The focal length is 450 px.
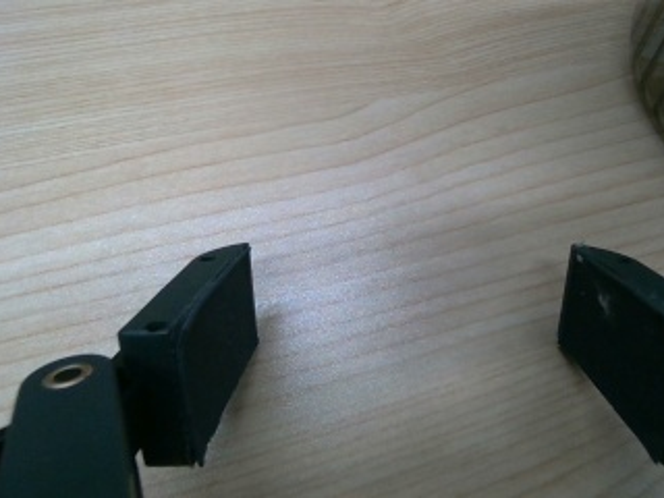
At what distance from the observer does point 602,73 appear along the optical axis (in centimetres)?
14.3

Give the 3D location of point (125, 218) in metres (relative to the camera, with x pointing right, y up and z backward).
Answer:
(-0.055, 0.008, -0.125)

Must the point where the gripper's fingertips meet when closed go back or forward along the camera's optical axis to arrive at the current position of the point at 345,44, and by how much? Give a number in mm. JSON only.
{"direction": "forward", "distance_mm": 44}

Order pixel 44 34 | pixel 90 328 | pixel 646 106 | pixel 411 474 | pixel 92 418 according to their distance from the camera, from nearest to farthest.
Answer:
pixel 92 418 → pixel 411 474 → pixel 90 328 → pixel 646 106 → pixel 44 34

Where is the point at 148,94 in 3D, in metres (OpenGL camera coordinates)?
(-0.059, 0.050, -0.148)

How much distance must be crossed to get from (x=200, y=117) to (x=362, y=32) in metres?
0.065

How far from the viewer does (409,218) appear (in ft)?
0.394

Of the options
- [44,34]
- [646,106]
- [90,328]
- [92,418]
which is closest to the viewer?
[92,418]

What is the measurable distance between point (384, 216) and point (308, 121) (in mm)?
42

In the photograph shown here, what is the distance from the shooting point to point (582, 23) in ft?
0.512

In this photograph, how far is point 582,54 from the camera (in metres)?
0.148

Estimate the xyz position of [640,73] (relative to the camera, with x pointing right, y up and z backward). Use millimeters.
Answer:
(99, 56, -137)

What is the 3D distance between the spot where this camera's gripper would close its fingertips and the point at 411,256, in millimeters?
7

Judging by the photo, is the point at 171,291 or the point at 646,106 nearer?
the point at 171,291

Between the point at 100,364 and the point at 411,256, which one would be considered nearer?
the point at 100,364

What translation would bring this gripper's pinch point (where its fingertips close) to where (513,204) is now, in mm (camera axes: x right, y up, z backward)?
(32, 20, -8)

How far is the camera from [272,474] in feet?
0.301

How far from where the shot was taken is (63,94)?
150 mm

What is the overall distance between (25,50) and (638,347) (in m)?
0.198

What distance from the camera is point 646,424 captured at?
6.3 cm

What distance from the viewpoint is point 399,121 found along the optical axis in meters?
0.137

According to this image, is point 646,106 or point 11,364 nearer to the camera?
point 11,364

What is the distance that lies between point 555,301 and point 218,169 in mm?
97

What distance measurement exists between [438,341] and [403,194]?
4.2 cm

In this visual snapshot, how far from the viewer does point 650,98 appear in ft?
0.430

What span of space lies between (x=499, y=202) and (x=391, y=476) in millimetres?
75

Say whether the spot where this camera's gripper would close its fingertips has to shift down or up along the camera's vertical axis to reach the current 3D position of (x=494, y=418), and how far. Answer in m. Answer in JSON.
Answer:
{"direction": "down", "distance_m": 0.028}
